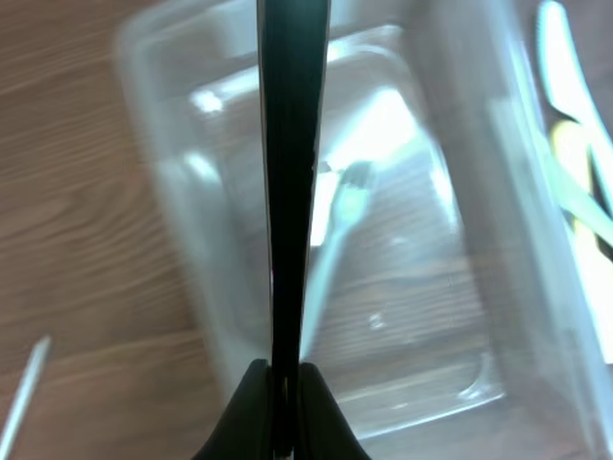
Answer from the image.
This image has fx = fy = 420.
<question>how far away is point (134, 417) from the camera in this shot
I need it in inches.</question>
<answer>About 12.6 in.</answer>
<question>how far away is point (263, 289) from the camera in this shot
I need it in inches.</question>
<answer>About 12.4 in.</answer>
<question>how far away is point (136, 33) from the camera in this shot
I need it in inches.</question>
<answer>About 12.0 in.</answer>
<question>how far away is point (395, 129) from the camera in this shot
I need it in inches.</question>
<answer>About 12.3 in.</answer>
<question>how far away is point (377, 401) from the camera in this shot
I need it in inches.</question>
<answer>About 12.7 in.</answer>
